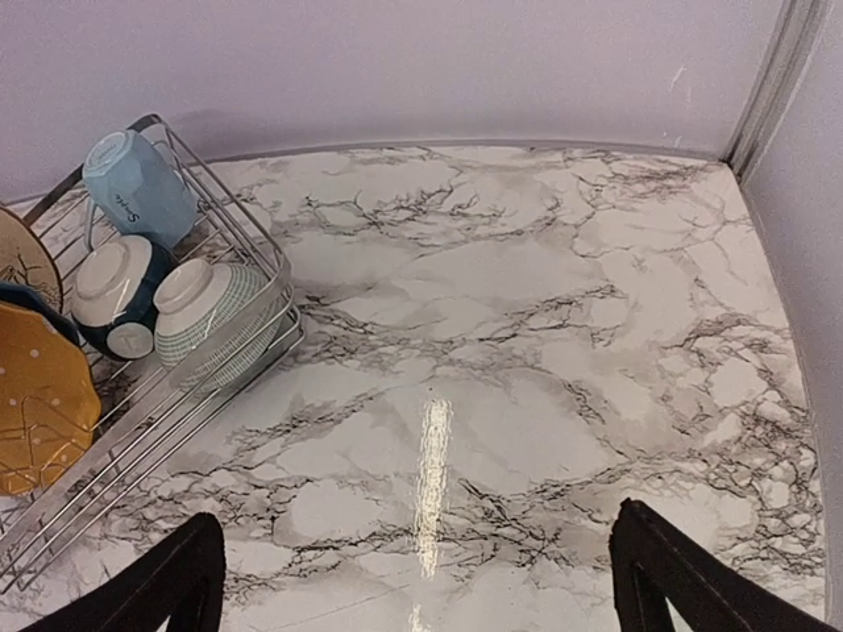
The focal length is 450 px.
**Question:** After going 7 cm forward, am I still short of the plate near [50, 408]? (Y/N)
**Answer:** Y

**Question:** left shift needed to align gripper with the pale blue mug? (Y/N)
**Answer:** Y

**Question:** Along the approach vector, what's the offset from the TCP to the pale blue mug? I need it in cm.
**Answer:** Around 28.8 cm

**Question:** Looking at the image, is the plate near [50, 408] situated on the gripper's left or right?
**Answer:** Left

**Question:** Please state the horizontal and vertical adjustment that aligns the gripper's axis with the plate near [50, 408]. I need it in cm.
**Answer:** 29.1 cm to the left, 10.5 cm down

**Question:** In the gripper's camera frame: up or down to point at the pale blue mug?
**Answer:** Up

